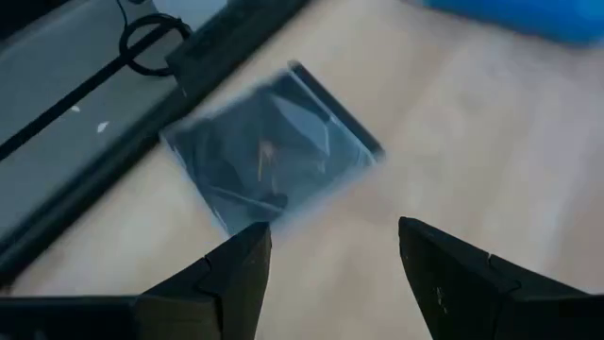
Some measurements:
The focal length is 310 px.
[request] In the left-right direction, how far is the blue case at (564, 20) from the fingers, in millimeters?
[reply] right 248 millimeters
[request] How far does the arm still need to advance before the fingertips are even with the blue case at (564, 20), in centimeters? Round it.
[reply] 24 centimeters
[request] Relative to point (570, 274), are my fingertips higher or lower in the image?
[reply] higher
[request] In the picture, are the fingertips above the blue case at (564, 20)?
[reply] no
